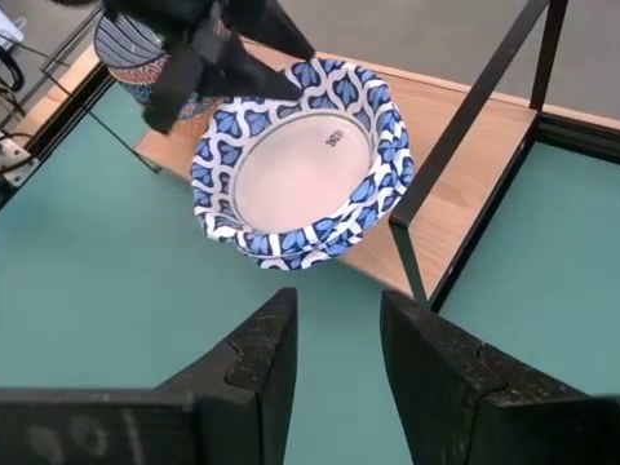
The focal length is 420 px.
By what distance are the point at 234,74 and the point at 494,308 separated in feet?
0.90

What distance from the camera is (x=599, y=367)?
309 mm

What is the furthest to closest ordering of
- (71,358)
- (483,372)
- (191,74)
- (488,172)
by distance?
1. (71,358)
2. (488,172)
3. (191,74)
4. (483,372)

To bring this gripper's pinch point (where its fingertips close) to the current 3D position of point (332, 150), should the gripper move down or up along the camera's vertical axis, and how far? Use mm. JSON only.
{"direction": "up", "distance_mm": 88}

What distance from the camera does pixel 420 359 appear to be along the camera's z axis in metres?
0.08

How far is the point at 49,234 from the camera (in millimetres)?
588

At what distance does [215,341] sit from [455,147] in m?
0.31

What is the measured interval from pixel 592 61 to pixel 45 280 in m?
1.63

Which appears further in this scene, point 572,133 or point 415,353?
point 572,133

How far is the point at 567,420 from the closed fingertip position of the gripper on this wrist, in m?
0.07

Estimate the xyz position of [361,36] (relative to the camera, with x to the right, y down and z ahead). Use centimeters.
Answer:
(21.9, -84.5, 181.9)

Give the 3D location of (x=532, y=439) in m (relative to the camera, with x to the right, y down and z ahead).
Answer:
(0.024, 0.023, 0.046)

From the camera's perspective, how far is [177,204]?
532mm

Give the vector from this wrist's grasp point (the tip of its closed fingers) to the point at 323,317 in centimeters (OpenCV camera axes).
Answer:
(0.4, 6.1, 28.9)

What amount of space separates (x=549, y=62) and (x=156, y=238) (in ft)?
1.45

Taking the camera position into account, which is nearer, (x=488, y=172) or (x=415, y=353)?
(x=415, y=353)

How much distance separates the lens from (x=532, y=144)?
1.332 feet

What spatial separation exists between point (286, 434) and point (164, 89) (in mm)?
223

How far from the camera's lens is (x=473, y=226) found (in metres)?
0.34

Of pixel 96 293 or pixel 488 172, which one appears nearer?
pixel 488 172

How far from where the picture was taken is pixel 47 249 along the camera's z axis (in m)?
0.57

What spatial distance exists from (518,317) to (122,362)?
39.5 cm

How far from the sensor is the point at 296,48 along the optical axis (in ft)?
1.10

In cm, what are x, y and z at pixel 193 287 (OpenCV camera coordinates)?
(-13.0, 6.1, 46.4)

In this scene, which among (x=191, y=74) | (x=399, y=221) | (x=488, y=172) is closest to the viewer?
(x=399, y=221)

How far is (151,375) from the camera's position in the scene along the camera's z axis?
429mm

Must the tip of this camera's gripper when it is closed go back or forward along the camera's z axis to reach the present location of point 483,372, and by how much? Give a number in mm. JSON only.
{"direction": "back", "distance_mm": 45}
